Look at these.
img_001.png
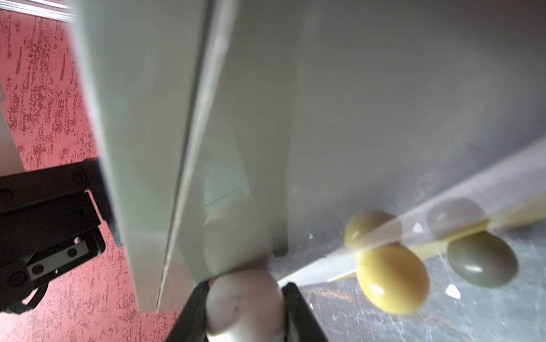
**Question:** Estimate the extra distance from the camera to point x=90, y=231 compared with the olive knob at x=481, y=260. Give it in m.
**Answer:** About 0.029 m

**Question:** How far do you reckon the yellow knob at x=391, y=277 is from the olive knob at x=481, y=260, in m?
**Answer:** About 0.069 m

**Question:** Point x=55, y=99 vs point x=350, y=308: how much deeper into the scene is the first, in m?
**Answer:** About 0.230 m

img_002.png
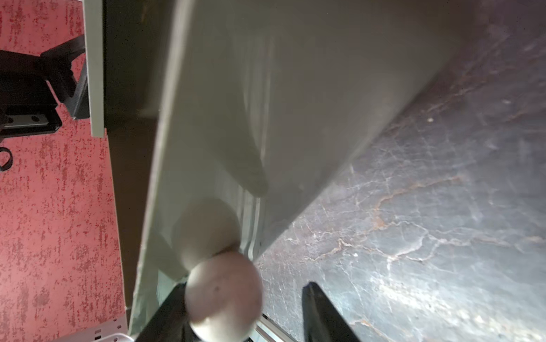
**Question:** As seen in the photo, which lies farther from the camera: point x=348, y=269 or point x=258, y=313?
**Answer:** Point x=348, y=269

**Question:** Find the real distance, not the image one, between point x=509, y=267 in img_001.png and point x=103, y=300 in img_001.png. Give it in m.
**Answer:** About 0.719 m

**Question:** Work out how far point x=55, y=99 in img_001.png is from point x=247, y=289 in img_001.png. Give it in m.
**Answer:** About 0.710 m

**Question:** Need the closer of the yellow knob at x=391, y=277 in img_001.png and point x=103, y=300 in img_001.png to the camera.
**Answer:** The yellow knob at x=391, y=277 in img_001.png

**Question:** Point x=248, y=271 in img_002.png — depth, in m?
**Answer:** About 0.086 m

